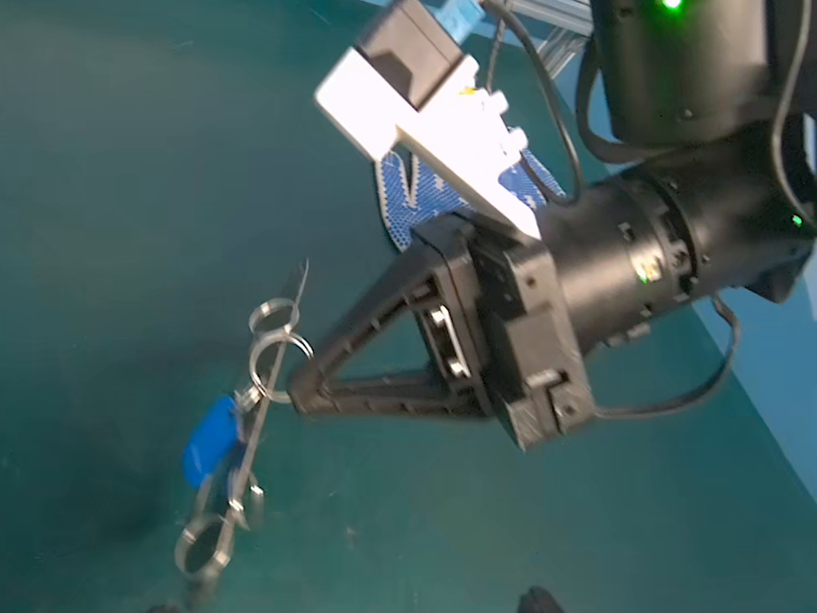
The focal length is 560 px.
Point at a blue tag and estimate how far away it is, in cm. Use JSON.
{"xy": [217, 435], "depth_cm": 23.5}
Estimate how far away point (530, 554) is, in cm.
38.7
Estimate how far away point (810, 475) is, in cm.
60.7
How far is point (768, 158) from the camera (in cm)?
18.2
